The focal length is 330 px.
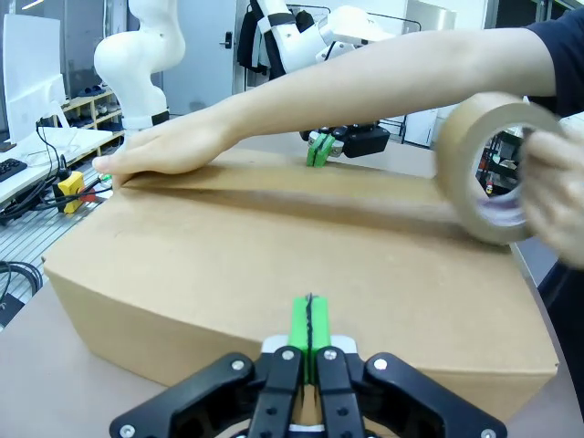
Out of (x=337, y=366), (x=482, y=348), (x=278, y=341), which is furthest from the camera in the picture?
(x=482, y=348)

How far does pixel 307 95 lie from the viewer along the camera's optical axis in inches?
10.07

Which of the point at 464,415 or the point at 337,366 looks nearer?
the point at 464,415

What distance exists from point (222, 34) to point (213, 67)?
430 millimetres

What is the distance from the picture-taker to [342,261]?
8.54 inches

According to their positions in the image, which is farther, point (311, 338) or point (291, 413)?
point (311, 338)

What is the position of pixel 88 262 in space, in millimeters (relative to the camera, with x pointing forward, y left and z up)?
(189, 138, -23)

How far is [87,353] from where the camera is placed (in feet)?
0.78

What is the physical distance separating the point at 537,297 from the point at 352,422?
0.41m

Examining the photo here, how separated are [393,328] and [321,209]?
12.7cm

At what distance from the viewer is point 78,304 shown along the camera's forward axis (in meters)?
0.19

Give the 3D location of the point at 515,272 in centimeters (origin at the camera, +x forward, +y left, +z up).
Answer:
(21.6, -17.7, -3.6)

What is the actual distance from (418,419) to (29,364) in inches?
12.45

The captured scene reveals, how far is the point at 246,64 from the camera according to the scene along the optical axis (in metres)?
3.46

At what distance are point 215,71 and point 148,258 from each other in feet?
12.84

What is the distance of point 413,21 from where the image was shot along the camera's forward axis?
2993 mm

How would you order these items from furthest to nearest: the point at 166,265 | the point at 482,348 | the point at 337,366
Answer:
the point at 166,265
the point at 482,348
the point at 337,366

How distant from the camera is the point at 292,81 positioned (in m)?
0.26

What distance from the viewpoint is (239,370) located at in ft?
0.31

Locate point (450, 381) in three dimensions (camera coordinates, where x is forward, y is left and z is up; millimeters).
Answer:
(151, -87, -85)

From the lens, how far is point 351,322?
6.80 inches

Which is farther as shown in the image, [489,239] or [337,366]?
[489,239]

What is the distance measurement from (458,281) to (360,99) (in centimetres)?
16.5
